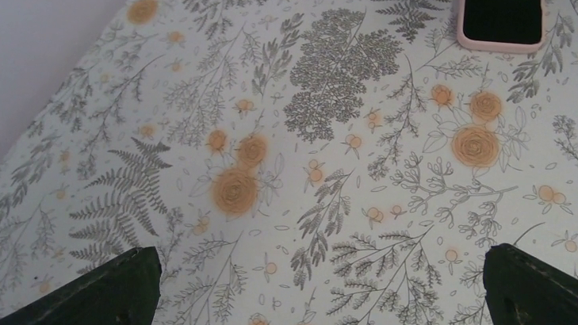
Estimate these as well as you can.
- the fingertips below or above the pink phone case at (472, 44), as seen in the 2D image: below
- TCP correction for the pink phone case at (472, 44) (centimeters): 15 right, then 2 up
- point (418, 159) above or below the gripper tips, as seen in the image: above
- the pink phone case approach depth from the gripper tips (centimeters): 27
